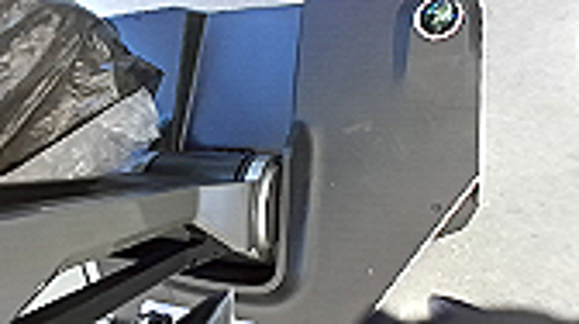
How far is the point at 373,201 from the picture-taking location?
0.45m

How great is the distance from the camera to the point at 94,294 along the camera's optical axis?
190 mm

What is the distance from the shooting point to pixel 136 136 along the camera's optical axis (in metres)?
0.33

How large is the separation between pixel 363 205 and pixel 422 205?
0.09 metres

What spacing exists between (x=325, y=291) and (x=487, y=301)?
379mm

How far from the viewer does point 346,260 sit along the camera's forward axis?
44.8 centimetres

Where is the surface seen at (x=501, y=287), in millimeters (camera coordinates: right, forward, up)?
(409, 598, -243)

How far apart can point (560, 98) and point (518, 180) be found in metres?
0.16

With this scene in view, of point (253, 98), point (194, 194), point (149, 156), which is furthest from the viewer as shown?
point (253, 98)

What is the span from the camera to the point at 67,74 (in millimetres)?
270

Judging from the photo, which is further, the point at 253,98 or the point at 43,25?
the point at 253,98

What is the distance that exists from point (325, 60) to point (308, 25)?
0.212 ft

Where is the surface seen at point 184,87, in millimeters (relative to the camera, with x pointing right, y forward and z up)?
(-169, 506, 120)

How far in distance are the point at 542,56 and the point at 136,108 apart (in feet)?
2.20

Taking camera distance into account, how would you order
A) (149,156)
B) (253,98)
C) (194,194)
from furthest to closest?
(253,98) → (149,156) → (194,194)

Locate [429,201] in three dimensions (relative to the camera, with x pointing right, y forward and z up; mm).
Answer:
(205, 455, -58)

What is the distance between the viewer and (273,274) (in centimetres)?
41.8

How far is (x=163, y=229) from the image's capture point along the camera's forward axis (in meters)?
0.23

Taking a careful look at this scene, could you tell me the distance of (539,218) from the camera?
0.57 m

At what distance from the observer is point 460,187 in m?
0.45

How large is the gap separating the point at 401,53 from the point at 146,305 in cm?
52.7

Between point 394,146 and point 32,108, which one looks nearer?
point 32,108

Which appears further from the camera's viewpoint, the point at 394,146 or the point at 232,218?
the point at 394,146
